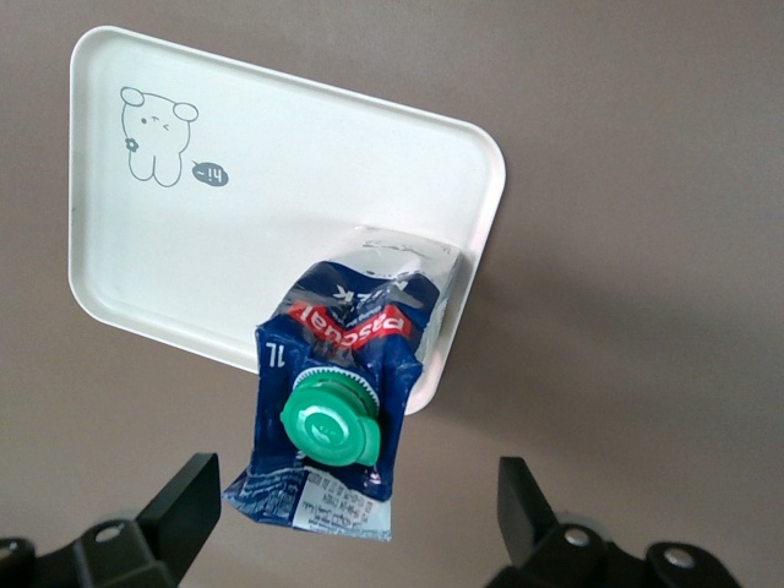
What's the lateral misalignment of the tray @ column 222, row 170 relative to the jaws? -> 4.4 in to the left.
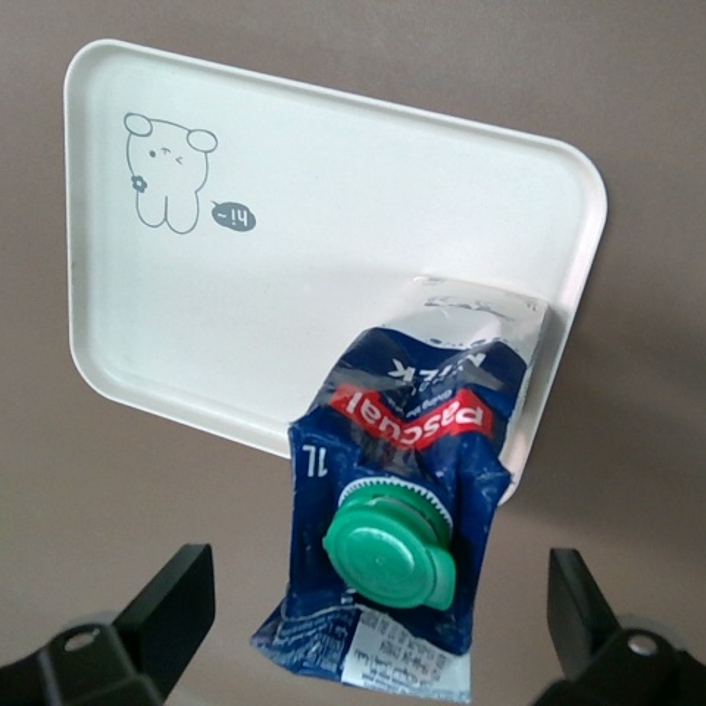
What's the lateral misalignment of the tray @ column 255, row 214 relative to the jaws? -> 3.4 in to the left.
